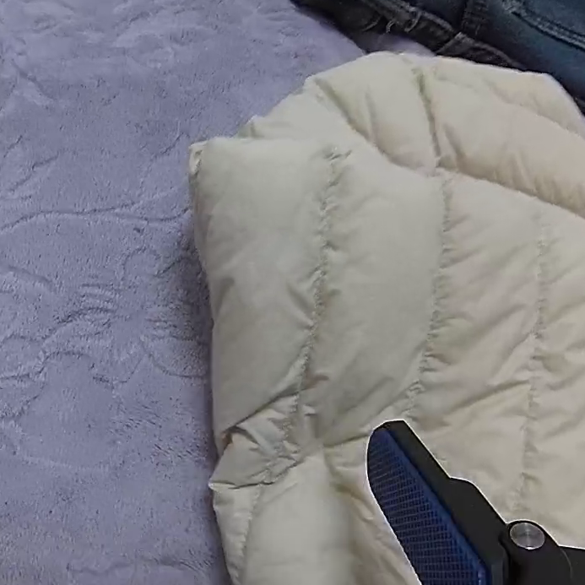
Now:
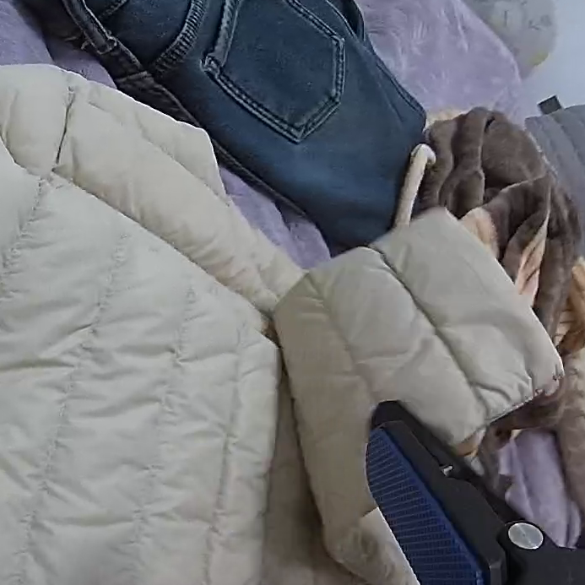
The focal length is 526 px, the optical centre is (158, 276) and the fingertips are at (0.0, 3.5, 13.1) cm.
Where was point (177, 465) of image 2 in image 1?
out of view
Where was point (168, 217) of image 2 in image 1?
[562, 181]
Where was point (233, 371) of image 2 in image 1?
out of view
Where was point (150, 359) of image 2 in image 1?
out of view
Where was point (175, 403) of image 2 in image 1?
out of view
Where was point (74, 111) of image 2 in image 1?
[430, 94]
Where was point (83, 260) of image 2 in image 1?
[511, 258]
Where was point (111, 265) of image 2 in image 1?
[538, 254]
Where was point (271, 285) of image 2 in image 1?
out of view
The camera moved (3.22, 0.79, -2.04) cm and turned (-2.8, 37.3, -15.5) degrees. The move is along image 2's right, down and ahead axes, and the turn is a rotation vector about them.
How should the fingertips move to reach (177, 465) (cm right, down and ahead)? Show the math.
In image 1: out of view, so can't triangulate
Depth by eye ≈ 20.0 cm
Right of the camera ≈ 0.8 cm
Down from the camera ≈ 7.5 cm
From the fingertips = (right, down, depth) - fingertips = (0.8, 7.5, 20.0) - (0.0, 3.5, 13.1) = (0.8, 4.0, 6.9) cm
Between the fingers? no
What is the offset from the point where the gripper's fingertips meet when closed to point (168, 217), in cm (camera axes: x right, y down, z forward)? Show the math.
In image 1: (562, 181)
Lens distortion: too large to triangulate
Depth by eye ≈ 24.6 cm
Right of the camera = (x - centre x) × depth / focal length = (168 - 158) × 24.6 / 526 = 0.5 cm
Down from the camera = (y - centre y) × depth / focal length = (217 - 276) × 24.6 / 526 = -2.8 cm
From the fingertips = (right, down, depth) - fingertips = (0.5, -2.8, 24.6) - (0.0, 3.5, 13.1) = (0.5, -6.3, 11.5) cm
Between the fingers? no
